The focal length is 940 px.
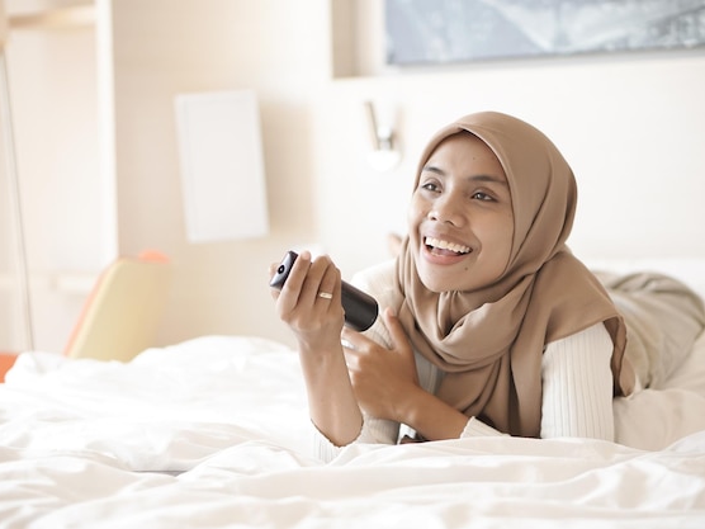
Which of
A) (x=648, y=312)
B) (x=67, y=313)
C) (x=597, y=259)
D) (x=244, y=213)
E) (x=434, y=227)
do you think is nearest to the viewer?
(x=434, y=227)

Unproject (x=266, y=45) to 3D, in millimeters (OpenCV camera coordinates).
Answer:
(-333, -854, 3656)

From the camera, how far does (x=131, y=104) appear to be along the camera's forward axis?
375cm

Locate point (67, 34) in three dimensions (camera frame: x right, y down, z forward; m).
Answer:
(-1.23, -0.99, 4.05)

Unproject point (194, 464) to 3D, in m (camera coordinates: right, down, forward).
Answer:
(-0.24, 0.31, 1.45)

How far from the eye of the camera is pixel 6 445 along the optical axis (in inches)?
58.2

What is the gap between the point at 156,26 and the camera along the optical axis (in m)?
3.74

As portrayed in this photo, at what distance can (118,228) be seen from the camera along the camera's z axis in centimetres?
373

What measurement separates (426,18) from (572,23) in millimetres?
527

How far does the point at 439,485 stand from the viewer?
1.22 metres

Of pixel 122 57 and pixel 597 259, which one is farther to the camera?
pixel 122 57

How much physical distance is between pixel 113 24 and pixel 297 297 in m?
2.58

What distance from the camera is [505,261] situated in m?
1.63

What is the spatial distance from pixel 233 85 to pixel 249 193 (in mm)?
488

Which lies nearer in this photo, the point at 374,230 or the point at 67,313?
the point at 374,230

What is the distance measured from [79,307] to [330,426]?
2.84 metres

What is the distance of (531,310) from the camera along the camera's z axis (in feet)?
5.35

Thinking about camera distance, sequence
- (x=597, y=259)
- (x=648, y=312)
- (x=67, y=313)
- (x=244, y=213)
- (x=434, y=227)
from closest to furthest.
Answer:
1. (x=434, y=227)
2. (x=648, y=312)
3. (x=597, y=259)
4. (x=244, y=213)
5. (x=67, y=313)

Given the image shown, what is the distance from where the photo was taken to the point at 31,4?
13.5ft

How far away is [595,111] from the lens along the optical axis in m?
3.08

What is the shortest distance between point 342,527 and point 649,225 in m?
2.24

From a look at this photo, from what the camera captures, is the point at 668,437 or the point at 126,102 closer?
the point at 668,437

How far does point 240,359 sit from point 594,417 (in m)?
1.01
